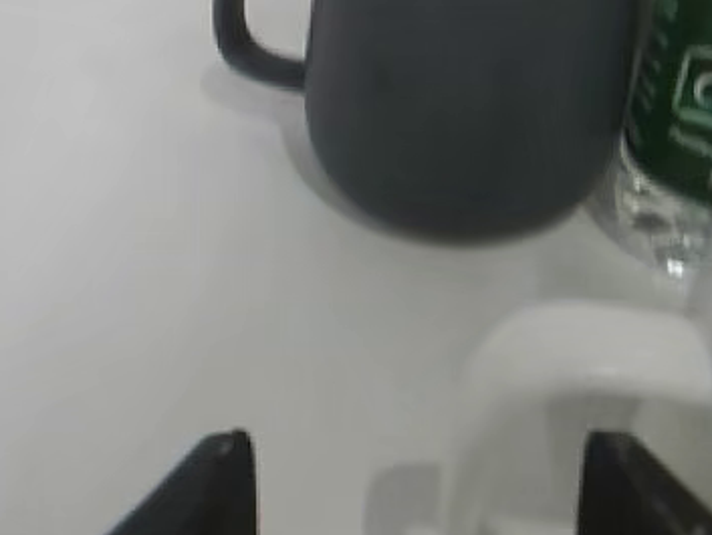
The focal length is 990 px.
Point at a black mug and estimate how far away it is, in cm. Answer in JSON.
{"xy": [462, 77], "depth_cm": 23.5}
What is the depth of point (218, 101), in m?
0.322
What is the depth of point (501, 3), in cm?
22.5
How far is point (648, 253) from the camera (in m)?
0.266
